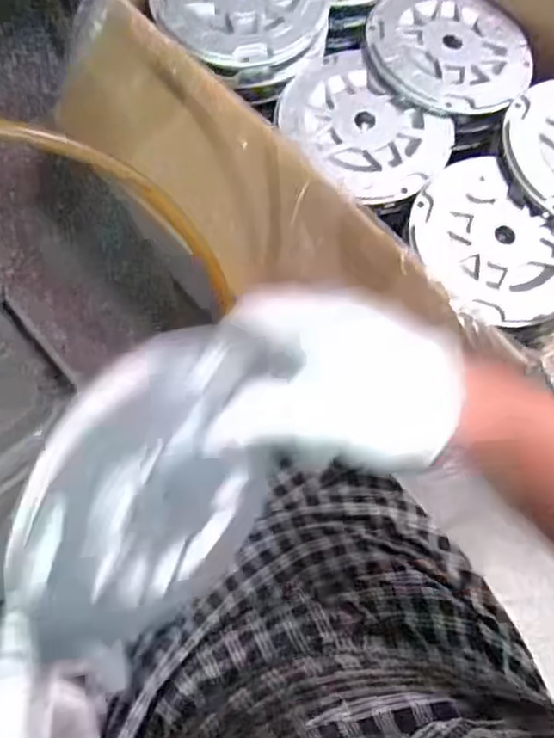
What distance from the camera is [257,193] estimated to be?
1.678 feet

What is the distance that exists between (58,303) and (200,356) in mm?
461

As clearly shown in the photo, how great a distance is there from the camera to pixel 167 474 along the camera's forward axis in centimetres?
28.4

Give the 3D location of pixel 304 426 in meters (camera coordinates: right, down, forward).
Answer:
(0.012, 0.026, 0.298)

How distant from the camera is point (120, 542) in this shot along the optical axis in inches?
10.89

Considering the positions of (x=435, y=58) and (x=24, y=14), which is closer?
(x=435, y=58)

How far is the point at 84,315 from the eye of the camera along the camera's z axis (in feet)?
2.240

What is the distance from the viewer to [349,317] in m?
0.298

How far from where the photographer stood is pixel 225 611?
1.855 feet

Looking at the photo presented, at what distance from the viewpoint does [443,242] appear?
497mm

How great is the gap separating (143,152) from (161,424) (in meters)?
0.339

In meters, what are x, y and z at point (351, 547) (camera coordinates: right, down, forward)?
(0.063, 0.151, 0.554)

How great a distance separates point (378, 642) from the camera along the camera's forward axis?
18.13 inches

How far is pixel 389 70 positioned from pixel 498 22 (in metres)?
0.113

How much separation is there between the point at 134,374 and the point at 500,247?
340 mm

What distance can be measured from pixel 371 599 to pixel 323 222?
29.0cm

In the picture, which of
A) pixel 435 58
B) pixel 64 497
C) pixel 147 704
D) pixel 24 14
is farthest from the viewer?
pixel 24 14

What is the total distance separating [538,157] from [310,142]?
0.568 feet

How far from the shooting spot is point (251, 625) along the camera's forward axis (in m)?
0.530

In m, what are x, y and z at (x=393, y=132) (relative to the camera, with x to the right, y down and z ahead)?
(0.091, -0.185, 0.533)

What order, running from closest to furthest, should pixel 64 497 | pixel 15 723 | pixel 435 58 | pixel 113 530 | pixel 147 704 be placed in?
pixel 64 497 → pixel 113 530 → pixel 15 723 → pixel 147 704 → pixel 435 58

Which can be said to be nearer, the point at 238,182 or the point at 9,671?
the point at 9,671

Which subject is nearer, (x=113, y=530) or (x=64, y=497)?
(x=64, y=497)
